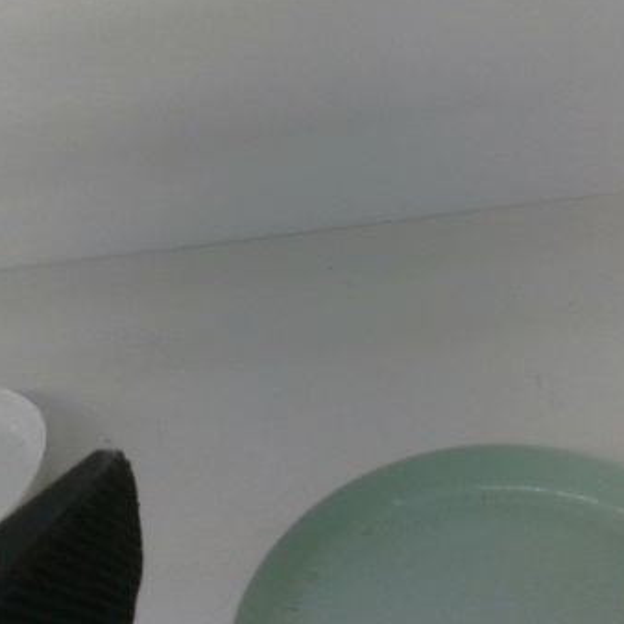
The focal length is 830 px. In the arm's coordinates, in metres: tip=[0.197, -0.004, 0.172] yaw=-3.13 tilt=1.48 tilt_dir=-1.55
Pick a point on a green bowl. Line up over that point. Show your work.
Green bowl: at (475, 532)
Where the gripper would land: below the picture
Gap right in the picture ≈ 0.023 m
Gap up in the picture ≈ 0.174 m
Picture right, in the arm's axes = (cos(yaw), sin(yaw)) = (cos(-3.13), sin(-3.13)) = (-1.000, -0.012)
Picture up, in the arm's axes = (-sin(yaw), cos(yaw)) = (0.012, -1.000)
Move = gap right × picture right + gap up × picture up = 0.023 × (-1.000, -0.012) + 0.174 × (0.012, -1.000) = (-0.021, -0.174) m
New position = tip + move = (0.197, -0.004) + (-0.021, -0.174) = (0.176, -0.178) m
Distance to move = √((-0.021)² + (-0.174)²) = 0.175 m
Lined up before moving (within 0.02 m)? 0.175 ≥ 0.02, so no
